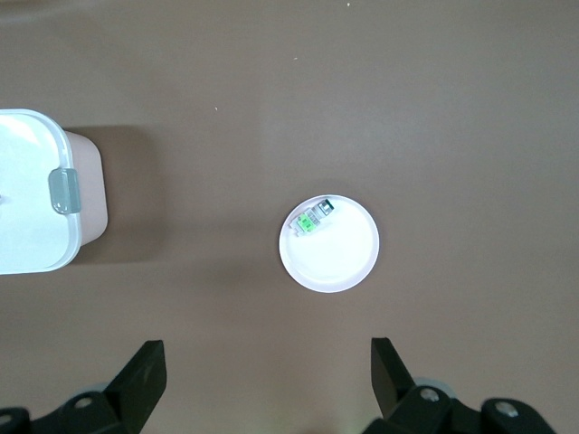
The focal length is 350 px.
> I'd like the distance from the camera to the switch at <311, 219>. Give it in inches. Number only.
24.8
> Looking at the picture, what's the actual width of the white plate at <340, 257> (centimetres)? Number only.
18.6
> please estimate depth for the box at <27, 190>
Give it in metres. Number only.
0.502
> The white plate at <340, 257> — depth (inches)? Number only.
26.1
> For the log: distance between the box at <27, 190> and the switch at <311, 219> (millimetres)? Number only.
439
